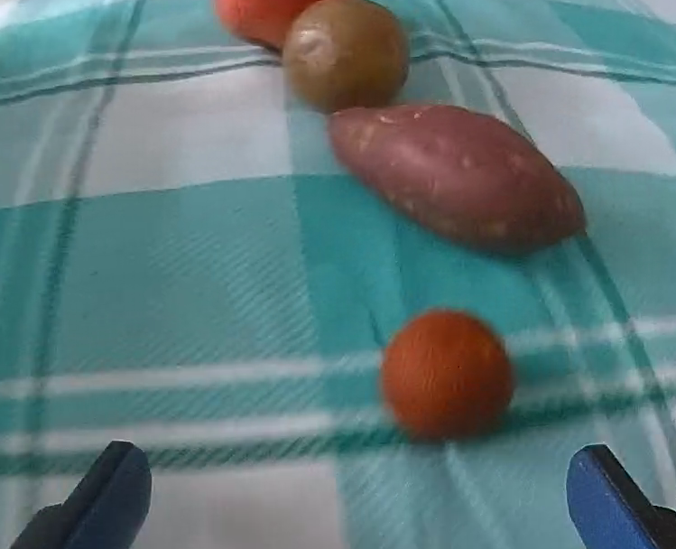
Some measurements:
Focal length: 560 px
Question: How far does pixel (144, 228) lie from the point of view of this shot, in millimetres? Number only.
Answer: 174

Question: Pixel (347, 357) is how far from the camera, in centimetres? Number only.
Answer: 14.7

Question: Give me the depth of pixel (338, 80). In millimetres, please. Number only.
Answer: 191

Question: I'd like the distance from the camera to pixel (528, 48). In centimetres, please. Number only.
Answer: 26.5

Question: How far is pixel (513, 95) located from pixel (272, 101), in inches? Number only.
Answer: 4.2

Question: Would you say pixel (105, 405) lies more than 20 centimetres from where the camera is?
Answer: nope

